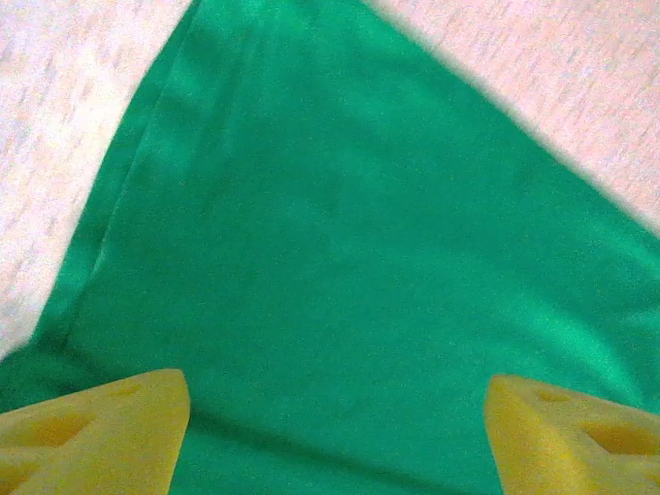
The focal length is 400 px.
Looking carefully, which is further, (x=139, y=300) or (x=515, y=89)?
(x=515, y=89)

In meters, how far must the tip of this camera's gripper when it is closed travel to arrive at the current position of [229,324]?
0.09

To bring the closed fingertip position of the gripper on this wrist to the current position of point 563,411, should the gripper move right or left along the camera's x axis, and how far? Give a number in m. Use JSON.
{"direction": "right", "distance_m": 0.040}

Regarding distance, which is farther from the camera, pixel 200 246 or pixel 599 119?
pixel 599 119

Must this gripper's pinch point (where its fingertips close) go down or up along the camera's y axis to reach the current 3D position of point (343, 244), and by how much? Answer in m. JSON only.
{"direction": "up", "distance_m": 0.035}

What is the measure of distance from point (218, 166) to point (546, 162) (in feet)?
0.63

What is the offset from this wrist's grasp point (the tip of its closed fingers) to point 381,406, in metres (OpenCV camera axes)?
(0.024, 0.046, 0.107)

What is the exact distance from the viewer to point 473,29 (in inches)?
8.52

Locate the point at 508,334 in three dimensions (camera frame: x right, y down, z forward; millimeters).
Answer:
(103, 51, 230)

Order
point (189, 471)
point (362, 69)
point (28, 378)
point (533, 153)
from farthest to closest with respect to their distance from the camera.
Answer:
point (533, 153)
point (362, 69)
point (189, 471)
point (28, 378)

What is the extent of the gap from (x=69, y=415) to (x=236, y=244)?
0.10 metres

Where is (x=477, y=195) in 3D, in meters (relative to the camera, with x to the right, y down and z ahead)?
(0.080, -0.028, 0.216)

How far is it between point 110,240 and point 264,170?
67 millimetres

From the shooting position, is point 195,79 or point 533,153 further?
point 533,153

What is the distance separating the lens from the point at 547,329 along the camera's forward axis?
0.795 feet

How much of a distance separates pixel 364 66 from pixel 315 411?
0.17 metres

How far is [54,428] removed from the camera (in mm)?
71

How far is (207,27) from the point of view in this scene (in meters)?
0.16

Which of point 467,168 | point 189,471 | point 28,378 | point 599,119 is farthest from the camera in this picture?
point 599,119

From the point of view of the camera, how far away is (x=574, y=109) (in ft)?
0.82

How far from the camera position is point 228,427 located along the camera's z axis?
0.17 meters

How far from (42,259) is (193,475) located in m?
0.10

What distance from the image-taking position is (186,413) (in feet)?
0.31

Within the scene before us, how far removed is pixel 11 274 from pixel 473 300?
209 millimetres

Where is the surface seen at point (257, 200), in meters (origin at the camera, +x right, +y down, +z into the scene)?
(-0.031, -0.020, 0.173)

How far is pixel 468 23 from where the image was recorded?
21.5cm

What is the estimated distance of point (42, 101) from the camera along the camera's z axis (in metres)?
0.14
